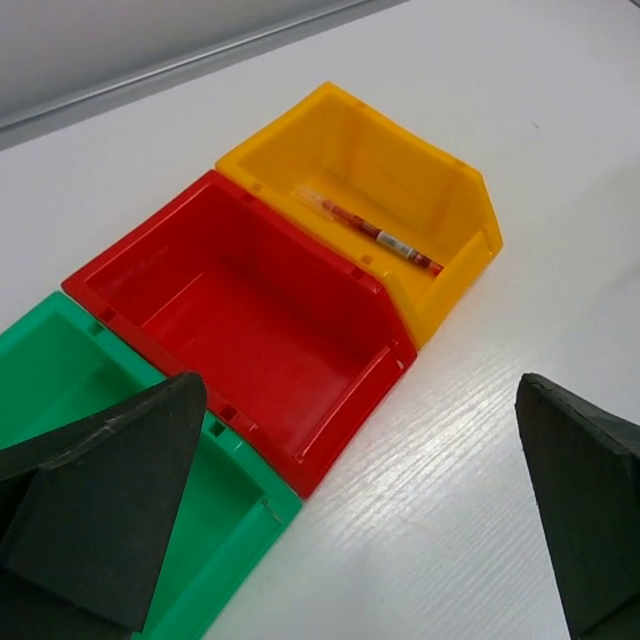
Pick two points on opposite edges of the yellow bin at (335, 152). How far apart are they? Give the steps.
Physical size ≈ 18.2 cm
Opposite edges: (284, 115), (473, 282)
Size in pixels = √((473 − 284)² + (282 − 115)²) = 252 px
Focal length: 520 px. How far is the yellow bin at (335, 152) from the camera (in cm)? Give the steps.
Distance = focal length × physical size ÷ size in pixels = 520 × 18.2 ÷ 252 = 37.6 cm
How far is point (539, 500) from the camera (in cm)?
13.2
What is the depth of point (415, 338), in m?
0.339
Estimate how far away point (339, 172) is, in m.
0.432
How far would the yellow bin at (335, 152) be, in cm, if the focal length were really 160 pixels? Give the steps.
Distance = focal length × physical size ÷ size in pixels = 160 × 18.2 ÷ 252 = 11.6 cm
